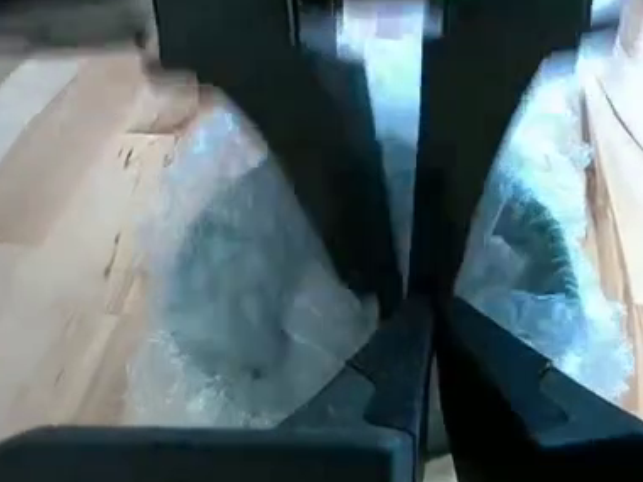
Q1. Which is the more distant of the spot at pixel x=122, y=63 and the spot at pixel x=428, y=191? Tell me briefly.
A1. Probably the spot at pixel x=122, y=63.

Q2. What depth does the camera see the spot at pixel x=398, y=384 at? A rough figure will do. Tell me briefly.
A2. Around 69 millimetres.

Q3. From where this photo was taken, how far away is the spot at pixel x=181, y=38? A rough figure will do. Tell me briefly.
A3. 87 millimetres or so.

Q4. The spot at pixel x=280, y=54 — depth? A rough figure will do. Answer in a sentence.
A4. It's 85 millimetres away.

